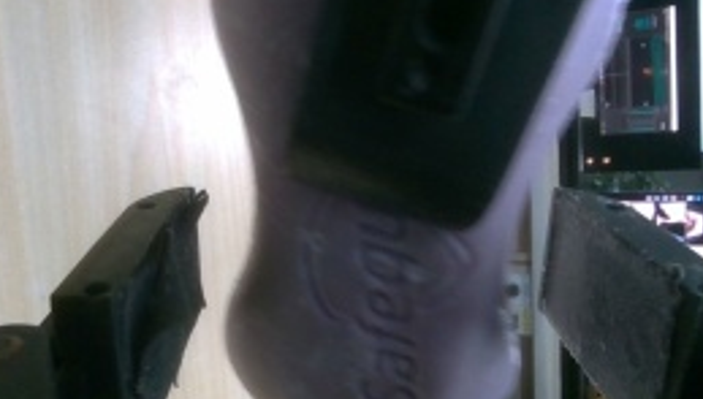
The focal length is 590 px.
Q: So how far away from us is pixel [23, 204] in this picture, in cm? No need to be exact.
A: 18 cm
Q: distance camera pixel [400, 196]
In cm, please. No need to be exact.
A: 7 cm
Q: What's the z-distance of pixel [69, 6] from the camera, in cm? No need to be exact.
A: 19 cm
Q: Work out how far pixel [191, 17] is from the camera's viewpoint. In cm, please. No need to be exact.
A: 26 cm
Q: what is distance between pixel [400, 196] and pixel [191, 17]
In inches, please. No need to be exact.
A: 9 in
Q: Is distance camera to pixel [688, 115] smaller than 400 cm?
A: Yes
